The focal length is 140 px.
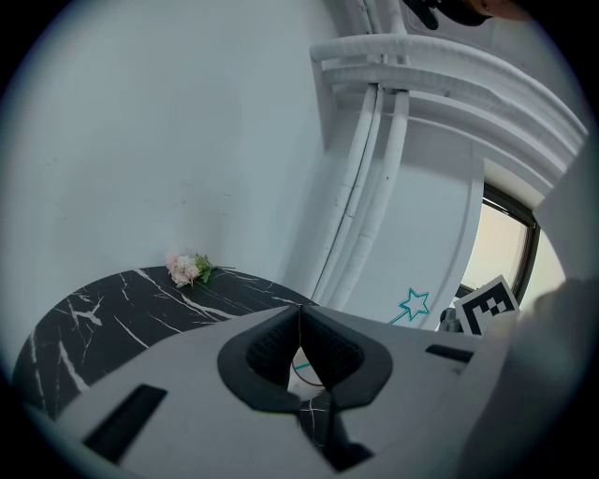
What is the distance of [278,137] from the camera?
0.63m

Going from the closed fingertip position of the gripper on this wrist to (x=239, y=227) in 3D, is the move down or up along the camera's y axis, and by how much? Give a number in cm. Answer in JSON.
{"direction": "up", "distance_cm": 10.2}

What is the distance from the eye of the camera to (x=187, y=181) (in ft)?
1.26

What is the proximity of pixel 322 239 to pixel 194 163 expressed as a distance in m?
0.69

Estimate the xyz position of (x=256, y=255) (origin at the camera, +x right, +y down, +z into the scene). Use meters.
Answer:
(-0.250, 0.104, 0.803)

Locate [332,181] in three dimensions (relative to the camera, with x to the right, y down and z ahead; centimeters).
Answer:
(24.5, -42.5, 99.5)

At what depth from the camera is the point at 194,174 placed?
39.5 centimetres

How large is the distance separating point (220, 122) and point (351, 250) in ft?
2.70

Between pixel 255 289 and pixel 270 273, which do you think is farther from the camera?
pixel 270 273

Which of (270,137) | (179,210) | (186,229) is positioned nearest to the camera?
(179,210)

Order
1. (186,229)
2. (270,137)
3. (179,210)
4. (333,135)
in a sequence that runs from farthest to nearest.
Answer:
(333,135), (270,137), (186,229), (179,210)

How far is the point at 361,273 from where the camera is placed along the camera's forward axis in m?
0.90

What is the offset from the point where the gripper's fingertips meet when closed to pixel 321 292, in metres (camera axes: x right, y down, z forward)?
(0.120, 0.268, 0.689)

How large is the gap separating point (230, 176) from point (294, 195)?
47.3 cm

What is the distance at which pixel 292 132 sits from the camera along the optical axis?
2.263 feet

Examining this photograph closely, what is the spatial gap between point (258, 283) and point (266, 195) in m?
0.44

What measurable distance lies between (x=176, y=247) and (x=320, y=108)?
119.5 cm

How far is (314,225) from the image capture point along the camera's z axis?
3.414ft

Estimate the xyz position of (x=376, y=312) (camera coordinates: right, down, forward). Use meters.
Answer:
(0.531, 0.518, 0.841)

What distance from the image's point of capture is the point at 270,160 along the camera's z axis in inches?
25.62

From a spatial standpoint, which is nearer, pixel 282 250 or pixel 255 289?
pixel 255 289

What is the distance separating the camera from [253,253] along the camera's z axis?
0.77m

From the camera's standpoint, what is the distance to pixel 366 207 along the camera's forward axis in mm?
715

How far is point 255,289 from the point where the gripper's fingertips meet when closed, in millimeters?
444

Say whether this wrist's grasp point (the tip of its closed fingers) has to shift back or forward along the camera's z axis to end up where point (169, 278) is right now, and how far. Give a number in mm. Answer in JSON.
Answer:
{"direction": "forward", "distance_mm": 245}

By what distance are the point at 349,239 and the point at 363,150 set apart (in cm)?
52.3

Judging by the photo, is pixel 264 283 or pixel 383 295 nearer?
pixel 264 283
